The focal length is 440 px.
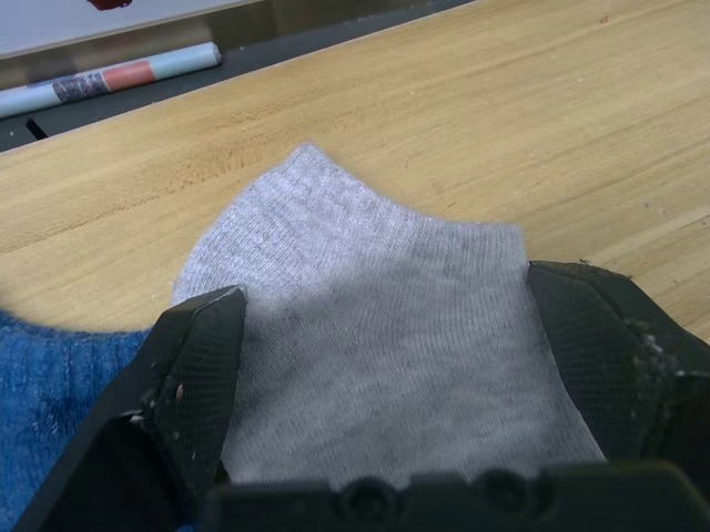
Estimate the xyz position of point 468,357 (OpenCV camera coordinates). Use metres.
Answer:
(0.024, 0.020, 0.096)

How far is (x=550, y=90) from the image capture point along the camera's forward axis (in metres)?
0.143

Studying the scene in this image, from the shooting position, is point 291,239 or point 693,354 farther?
point 291,239

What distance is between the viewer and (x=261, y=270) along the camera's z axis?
107 mm

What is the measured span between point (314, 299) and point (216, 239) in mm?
32

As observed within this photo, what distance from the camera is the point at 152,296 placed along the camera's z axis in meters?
0.111

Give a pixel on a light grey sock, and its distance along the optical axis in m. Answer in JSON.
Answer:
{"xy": [377, 334], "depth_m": 0.099}

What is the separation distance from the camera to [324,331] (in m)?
0.100

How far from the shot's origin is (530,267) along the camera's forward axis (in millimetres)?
106

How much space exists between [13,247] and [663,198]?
0.603 feet

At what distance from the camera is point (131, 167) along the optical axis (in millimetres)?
128

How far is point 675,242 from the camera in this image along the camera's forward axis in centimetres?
12.1

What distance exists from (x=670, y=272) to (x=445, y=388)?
74 mm

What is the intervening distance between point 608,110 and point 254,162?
0.114 m

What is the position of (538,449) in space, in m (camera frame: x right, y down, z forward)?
(0.037, 0.038, 0.089)

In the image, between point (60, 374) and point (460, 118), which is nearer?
point (60, 374)

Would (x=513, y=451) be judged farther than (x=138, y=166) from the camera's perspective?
No

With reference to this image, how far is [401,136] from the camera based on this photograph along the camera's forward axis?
134 mm
